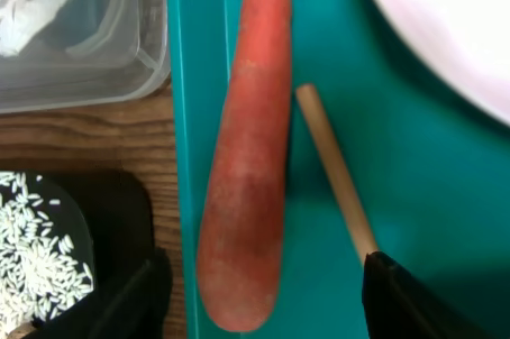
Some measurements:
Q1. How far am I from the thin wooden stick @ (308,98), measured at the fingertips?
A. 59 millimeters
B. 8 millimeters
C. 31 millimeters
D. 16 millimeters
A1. A

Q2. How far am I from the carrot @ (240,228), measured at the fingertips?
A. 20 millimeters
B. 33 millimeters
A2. A

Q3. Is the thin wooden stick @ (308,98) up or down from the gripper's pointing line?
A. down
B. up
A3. B

